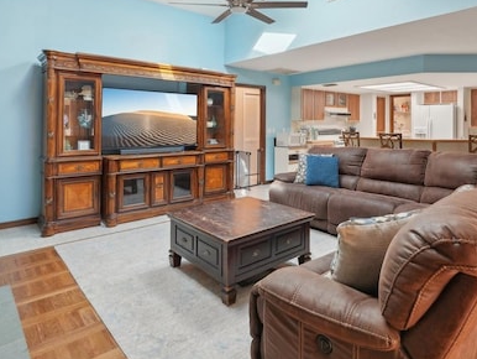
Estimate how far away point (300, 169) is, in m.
4.441
